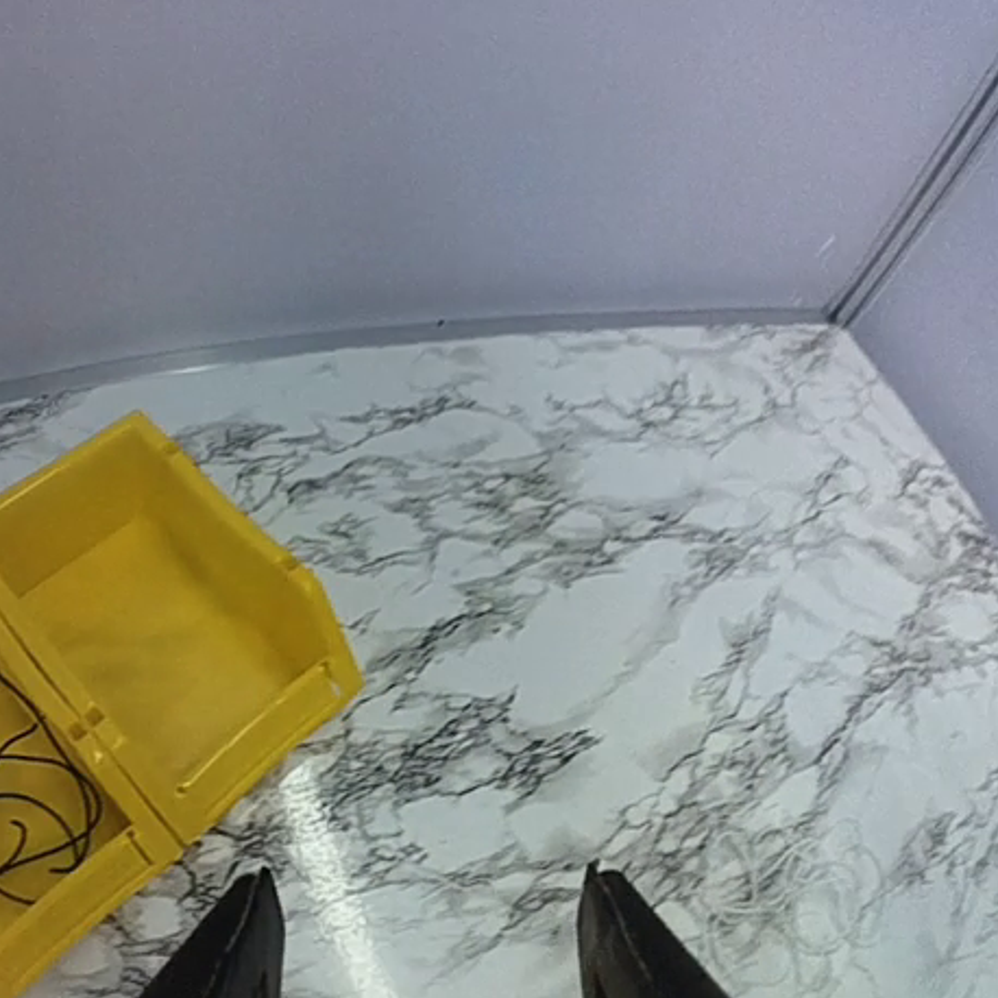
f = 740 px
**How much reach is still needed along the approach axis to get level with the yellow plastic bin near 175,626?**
26.2 cm

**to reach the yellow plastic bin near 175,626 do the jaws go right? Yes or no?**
no

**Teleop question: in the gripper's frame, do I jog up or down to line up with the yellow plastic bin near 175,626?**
down

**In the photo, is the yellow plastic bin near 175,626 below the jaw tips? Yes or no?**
no

